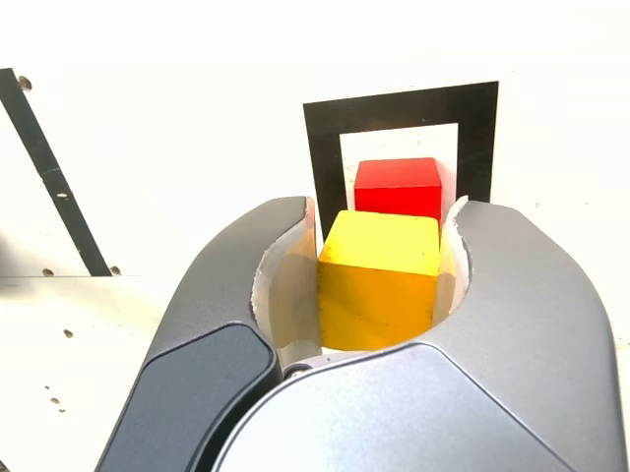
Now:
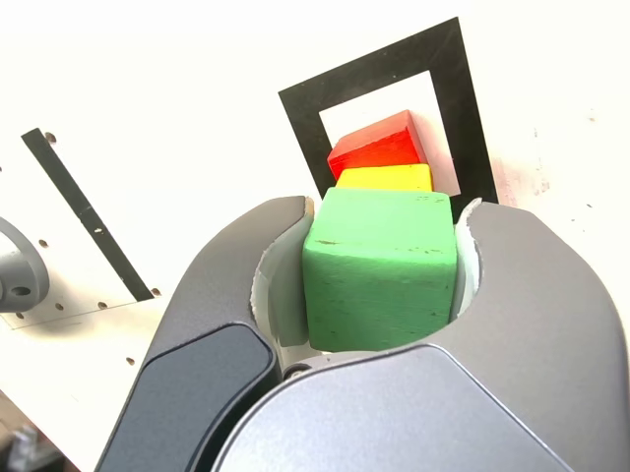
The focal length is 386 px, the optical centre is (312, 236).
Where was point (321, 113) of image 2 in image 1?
[341, 136]
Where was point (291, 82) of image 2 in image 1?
[319, 97]
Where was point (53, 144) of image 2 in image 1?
[27, 90]
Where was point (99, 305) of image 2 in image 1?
[44, 271]
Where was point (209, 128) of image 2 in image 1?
[218, 120]
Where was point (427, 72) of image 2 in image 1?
[456, 124]
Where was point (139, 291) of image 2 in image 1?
[96, 266]
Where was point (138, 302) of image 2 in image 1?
[92, 277]
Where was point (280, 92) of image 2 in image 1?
[304, 104]
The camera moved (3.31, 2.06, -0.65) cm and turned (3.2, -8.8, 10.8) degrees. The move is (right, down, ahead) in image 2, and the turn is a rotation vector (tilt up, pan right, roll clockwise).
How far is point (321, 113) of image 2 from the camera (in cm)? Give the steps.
Same point in image 1: (341, 136)
Lens distortion: small
Corrected for the turn = (341, 136) rotated by (-3.2, 8.8, -10.8) degrees = (383, 148)
Shift in x = 383 - 321 = 62 px
Pixels from centre = 383 - 312 = 71 px
Depth = (focal length × move right - pixels from centre × move ahead) / shift = (386 × 3.31 - 71 × (-0.65)) / 62 = (1277.66 - (-46.15)) / 62 = 1323.81 / 62 = 21.4 cm
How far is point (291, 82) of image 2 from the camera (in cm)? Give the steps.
Same point in image 1: (319, 97)
Lens distortion: small
Corrected for the turn = (319, 97) rotated by (-3.2, 8.8, -10.8) degrees = (354, 115)
Shift in x = 354 - 291 = 63 px
Pixels from centre = 354 - 312 = 42 px
Depth = (focal length × move right - pixels from centre × move ahead) / shift = (386 × 3.31 - 42 × (-0.65)) / 63 = (1277.66 - (-27.3)) / 63 = 1304.96 / 63 = 20.7 cm
